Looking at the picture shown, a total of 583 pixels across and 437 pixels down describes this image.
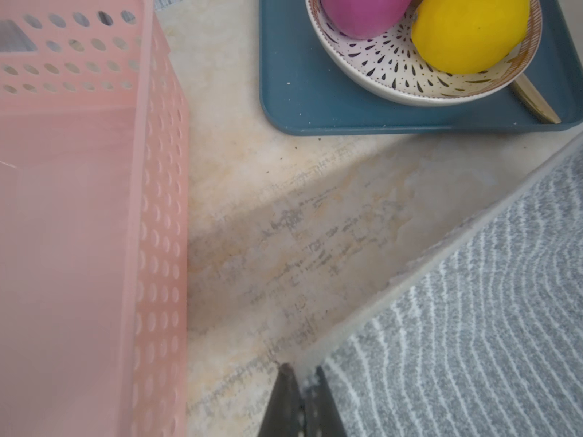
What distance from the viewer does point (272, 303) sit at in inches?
7.00

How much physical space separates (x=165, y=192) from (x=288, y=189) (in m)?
0.092

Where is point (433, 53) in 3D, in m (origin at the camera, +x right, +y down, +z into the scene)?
(0.116, -0.127, 0.205)

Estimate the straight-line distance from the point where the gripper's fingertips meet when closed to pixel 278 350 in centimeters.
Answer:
8.4

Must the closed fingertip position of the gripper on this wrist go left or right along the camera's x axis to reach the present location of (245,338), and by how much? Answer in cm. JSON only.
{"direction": "left", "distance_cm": 3.2}

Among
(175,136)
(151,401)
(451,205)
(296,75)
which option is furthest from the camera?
(296,75)

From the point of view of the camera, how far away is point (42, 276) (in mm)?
172

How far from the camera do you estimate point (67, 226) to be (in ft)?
0.596

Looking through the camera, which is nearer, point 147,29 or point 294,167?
point 147,29

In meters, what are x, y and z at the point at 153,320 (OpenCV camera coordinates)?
(-0.069, 0.047, 0.120)

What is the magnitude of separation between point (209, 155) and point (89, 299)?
0.433ft

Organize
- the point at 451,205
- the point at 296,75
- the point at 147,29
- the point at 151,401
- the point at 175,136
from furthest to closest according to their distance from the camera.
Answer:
the point at 296,75
the point at 451,205
the point at 175,136
the point at 147,29
the point at 151,401

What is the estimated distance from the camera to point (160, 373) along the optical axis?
12.6 cm

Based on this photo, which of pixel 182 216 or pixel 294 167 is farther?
pixel 294 167

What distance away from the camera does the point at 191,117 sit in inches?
8.30

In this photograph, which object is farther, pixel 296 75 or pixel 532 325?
pixel 296 75

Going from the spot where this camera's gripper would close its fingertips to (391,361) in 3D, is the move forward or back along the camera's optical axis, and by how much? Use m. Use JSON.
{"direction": "forward", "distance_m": 0.033}

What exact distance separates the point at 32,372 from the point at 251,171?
0.197 m

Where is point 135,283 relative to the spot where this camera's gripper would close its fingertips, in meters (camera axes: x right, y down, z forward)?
(-0.065, -0.027, 0.008)

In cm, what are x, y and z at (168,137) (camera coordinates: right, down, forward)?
(-7.7, -4.7, 15.3)

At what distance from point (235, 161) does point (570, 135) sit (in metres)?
0.306

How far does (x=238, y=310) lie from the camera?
6.90 inches

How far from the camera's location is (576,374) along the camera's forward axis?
0.499 ft

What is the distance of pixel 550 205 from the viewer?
15.6 centimetres

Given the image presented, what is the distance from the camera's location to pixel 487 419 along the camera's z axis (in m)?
0.137

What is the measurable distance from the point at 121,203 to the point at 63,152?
64mm

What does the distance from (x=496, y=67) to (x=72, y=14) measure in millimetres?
308
